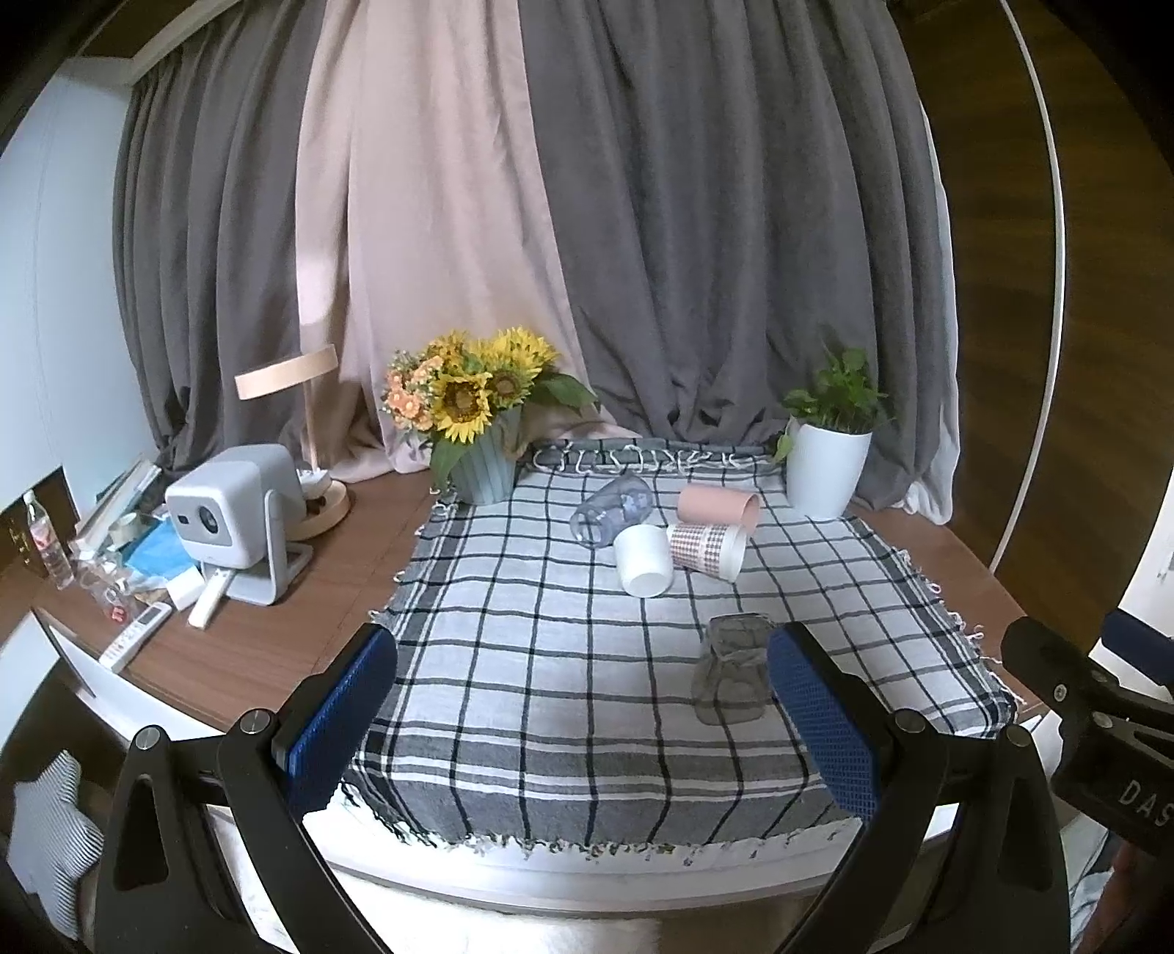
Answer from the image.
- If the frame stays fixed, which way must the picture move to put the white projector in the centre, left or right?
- Right
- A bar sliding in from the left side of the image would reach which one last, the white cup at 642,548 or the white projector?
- The white cup
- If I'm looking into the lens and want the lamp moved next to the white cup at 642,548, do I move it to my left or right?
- Left
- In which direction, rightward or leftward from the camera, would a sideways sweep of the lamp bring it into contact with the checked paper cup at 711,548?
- Rightward
